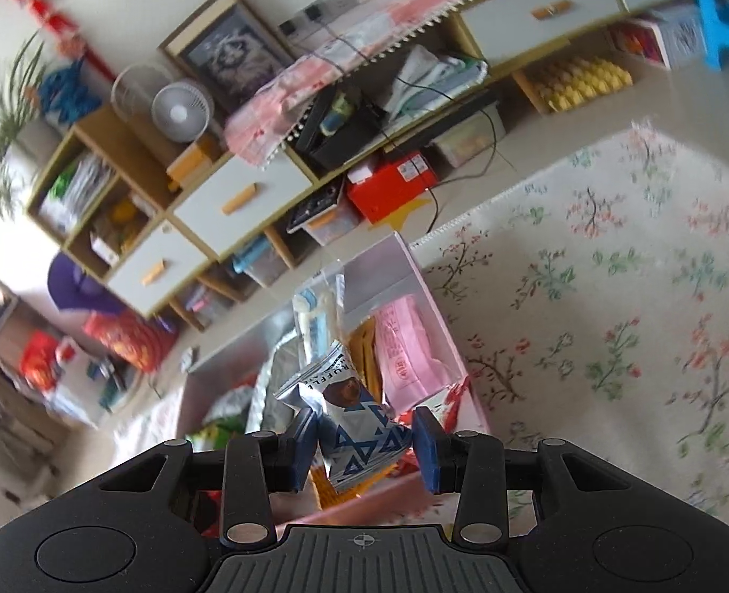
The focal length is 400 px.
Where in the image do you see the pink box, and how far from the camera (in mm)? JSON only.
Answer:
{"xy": [461, 374], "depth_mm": 200}

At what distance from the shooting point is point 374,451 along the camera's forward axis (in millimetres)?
116

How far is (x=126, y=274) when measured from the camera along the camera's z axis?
1.12 m

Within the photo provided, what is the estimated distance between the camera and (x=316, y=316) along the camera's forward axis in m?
0.30

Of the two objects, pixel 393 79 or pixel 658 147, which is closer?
pixel 658 147

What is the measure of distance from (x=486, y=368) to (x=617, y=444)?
0.10 metres

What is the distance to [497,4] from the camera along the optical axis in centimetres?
72.9

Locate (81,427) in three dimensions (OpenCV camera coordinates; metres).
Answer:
(-1.524, 0.674, 1.662)

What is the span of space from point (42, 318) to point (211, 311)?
111.6 centimetres

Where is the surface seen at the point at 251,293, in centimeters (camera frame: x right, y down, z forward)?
(-37.6, -1.4, 129.5)

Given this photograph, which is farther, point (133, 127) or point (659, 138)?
point (133, 127)

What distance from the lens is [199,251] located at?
43.91 inches

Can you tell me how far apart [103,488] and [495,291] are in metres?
0.27

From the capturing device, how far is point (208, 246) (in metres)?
1.10

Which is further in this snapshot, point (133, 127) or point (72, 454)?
point (72, 454)

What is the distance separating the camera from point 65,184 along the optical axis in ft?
2.95

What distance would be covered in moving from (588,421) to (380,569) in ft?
0.59

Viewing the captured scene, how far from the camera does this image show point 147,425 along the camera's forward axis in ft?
1.51
